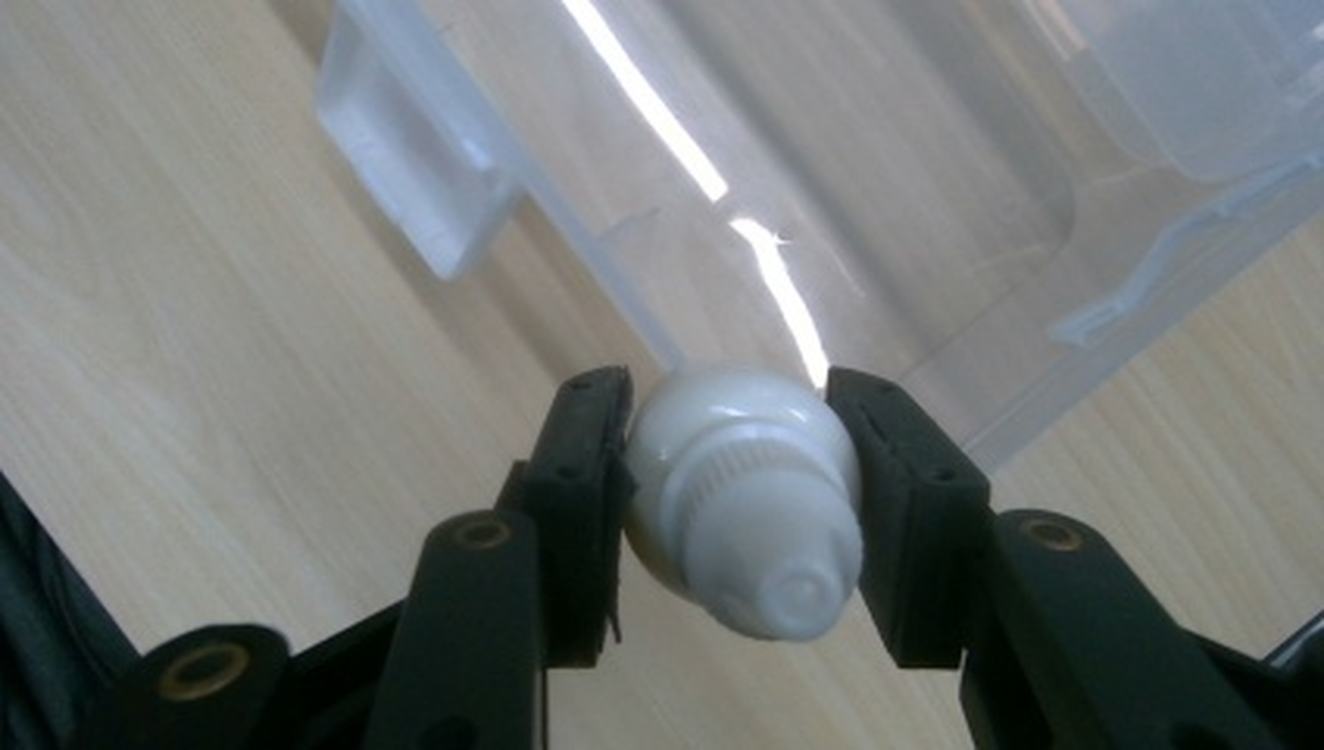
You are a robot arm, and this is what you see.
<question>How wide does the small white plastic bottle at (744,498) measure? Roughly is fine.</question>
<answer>around 3cm</answer>
